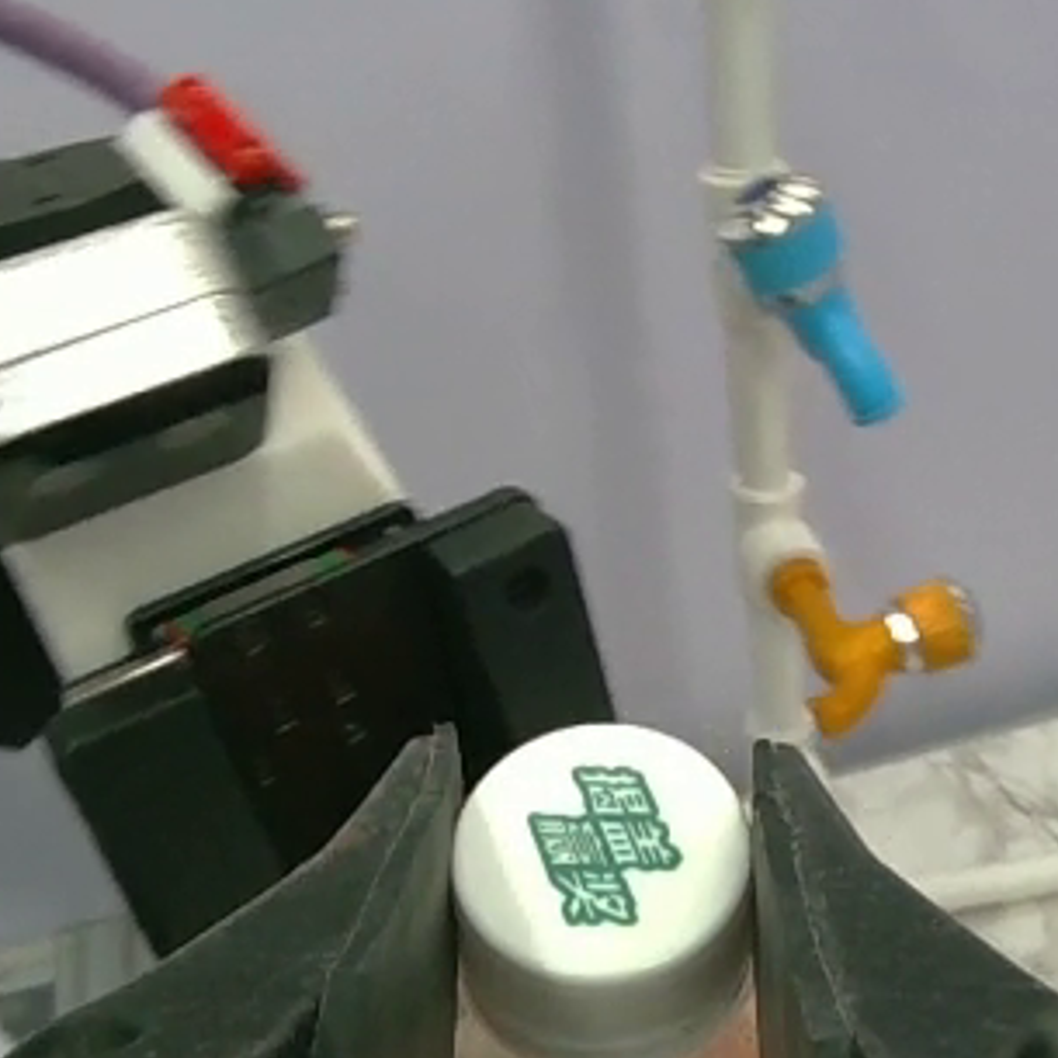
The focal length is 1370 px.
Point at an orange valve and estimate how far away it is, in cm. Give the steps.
Pixel: (927, 636)
Endpoints: (808, 650), (964, 593)
Size in pixels = sqrt((964 - 808)^2 + (650 - 593)^2) = 166 px
Physical size: about 7.0 cm
Depth = focal length * physical size / size in pixels = 1370 * 7.0 / 166 = 57.8 cm
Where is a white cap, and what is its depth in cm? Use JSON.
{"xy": [605, 837], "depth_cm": 12.8}
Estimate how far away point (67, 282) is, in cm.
16.9
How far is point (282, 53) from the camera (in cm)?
62.8
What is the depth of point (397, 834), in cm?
11.5
